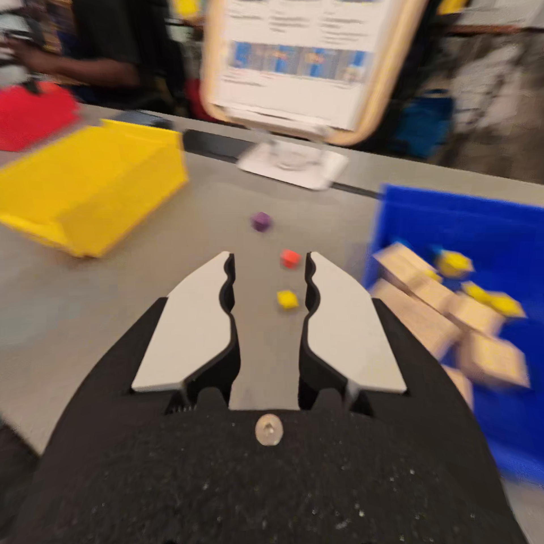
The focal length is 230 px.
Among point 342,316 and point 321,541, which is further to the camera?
point 342,316

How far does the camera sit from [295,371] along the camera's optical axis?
279 millimetres

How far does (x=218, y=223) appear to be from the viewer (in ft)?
1.466

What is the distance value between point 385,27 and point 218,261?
43.3cm

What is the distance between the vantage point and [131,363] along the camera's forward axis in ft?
0.218

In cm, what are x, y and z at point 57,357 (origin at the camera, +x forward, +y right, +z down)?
(30.0, -28.2, 11.3)

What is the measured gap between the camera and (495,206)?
297 mm

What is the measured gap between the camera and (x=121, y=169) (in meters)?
0.577

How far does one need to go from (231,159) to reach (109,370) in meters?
0.616

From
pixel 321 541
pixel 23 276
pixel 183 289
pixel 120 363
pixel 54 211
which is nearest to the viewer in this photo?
pixel 321 541

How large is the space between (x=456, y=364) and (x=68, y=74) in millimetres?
1572

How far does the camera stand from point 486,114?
1659 mm

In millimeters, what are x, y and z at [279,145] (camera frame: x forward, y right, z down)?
(605, 20, -335)

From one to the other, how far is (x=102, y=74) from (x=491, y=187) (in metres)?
1.437

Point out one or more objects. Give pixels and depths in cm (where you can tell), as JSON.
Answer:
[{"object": "purple cube", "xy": [261, 221], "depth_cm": 40.8}, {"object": "red cube", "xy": [290, 258], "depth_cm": 35.9}, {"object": "red bin", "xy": [32, 114], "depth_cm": 73.6}, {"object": "person", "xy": [103, 50], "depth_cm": 95.6}, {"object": "yellow box", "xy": [88, 188]}, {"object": "blue box", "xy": [441, 223], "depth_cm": 33.6}]

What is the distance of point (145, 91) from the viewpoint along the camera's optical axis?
45.85 inches

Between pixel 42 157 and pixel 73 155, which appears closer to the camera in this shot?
pixel 42 157

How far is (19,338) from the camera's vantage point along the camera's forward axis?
31.9 cm
